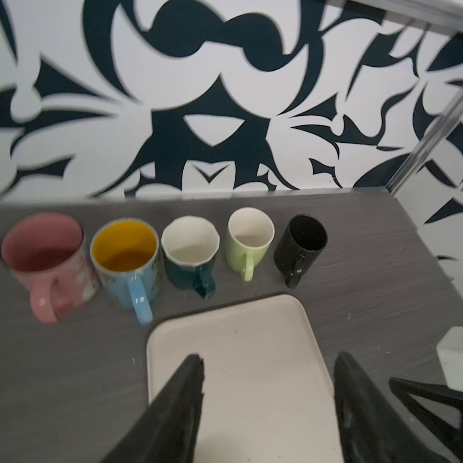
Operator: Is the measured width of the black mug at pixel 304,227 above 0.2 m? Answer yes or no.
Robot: No
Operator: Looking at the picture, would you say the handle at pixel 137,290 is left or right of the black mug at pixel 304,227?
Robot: Left
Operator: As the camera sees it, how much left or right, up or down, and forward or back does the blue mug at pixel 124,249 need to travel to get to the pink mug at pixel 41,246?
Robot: Left: 0.091 m, up: 0.008 m and back: 0.044 m
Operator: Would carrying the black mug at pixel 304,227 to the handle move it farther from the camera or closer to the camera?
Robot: Closer
